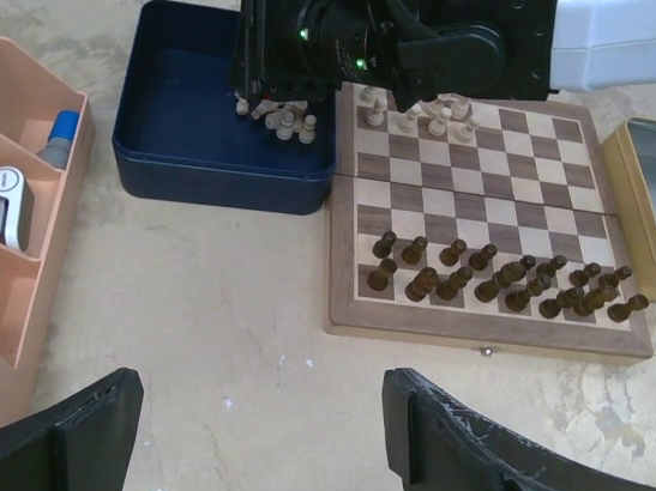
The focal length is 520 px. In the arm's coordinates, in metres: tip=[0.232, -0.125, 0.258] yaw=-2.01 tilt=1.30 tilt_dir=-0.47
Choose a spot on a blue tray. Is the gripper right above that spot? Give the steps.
Blue tray: pixel (208, 173)
Spot straight below the gripper: (231, 482)
Error right in the image ≈ -0.036 m
Error up in the image ≈ 0.228 m
Image right, in the arm's axes = (cos(yaw), sin(yaw)) = (cos(-2.01), sin(-2.01)) = (-0.425, -0.905)
Image up, in the arm's axes = (-sin(yaw), cos(yaw)) = (0.905, -0.425)
Move = error right * image right + error up * image up = -0.036 * (-0.425, -0.905) + 0.228 * (0.905, -0.425) = (0.222, -0.064) m
Target = tip + move = (0.232, -0.125) + (0.222, -0.064) = (0.454, -0.189) m
Length of the move = sqrt(0.222^2 + (-0.064)^2) = 0.231 m
Lined up (within 0.02 m)? 0.231 >= 0.02, so no
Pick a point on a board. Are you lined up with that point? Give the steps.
Board: pixel (509, 191)
Spot straight below the gripper: (231, 482)
Error right in the image ≈ 0.245 m
Error up in the image ≈ 0.266 m
Image right, in the arm's axes = (cos(yaw), sin(yaw)) = (cos(-2.01), sin(-2.01)) = (-0.425, -0.905)
Image up, in the arm's axes = (-sin(yaw), cos(yaw)) = (0.905, -0.425)
Move = error right * image right + error up * image up = 0.245 * (-0.425, -0.905) + 0.266 * (0.905, -0.425) = (0.137, -0.335) m
Target = tip + move = (0.232, -0.125) + (0.137, -0.335) = (0.369, -0.460) m
Length of the move = sqrt(0.137^2 + (-0.335)^2) = 0.362 m
Lined up (within 0.02 m)? 0.362 >= 0.02, so no
